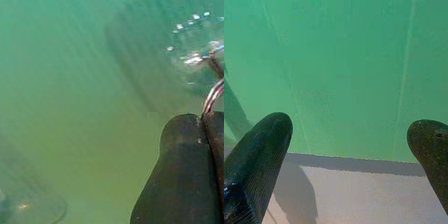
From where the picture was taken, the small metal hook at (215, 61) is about 10.9 centimetres away.
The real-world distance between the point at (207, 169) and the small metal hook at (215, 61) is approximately 5.1 centimetres.
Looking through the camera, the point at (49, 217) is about 14.3 centimetres away.
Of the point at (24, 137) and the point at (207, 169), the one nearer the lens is the point at (207, 169).
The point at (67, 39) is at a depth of 10.9 centimetres.
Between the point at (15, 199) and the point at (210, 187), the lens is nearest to the point at (210, 187).
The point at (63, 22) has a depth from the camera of 10.7 centimetres.
